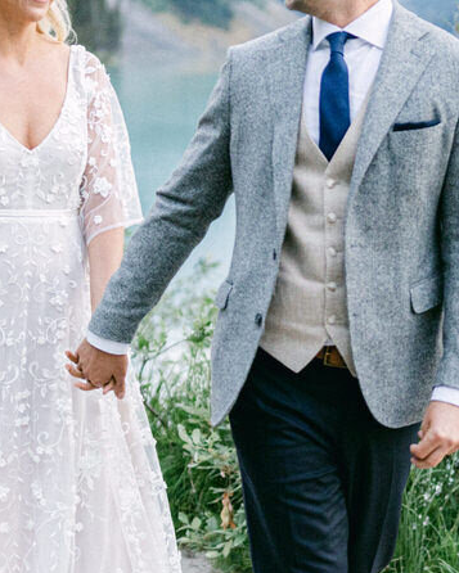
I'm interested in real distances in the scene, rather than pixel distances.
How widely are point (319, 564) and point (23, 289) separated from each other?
815 mm

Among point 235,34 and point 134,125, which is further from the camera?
point 235,34

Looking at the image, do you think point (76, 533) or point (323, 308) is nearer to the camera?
point (323, 308)

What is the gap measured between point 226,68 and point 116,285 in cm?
43

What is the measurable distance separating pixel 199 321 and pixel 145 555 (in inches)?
77.8

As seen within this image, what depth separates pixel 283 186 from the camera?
2.04 metres

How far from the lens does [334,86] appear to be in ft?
6.71

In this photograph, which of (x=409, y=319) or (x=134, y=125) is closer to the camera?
(x=409, y=319)

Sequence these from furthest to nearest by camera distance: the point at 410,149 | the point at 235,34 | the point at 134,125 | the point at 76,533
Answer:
the point at 235,34
the point at 134,125
the point at 76,533
the point at 410,149

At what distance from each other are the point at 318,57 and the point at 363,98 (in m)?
0.12

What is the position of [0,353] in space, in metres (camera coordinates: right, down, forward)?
(-0.45, 0.13, 2.45)

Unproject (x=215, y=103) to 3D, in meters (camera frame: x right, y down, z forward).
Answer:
(-0.03, -0.32, 2.19)

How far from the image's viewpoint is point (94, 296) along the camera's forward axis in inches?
99.8

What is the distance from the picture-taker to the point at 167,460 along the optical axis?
13.7 ft

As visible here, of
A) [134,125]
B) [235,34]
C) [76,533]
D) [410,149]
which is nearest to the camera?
[410,149]

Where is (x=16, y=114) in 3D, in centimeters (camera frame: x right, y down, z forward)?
(-43, -34, 248)

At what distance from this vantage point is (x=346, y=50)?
2.09 meters

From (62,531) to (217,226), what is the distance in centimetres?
759

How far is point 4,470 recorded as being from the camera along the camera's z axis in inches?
95.3

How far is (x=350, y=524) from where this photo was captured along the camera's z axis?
220 centimetres

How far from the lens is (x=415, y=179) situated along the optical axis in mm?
2010

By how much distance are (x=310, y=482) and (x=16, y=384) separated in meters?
0.67

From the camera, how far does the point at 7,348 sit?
245cm
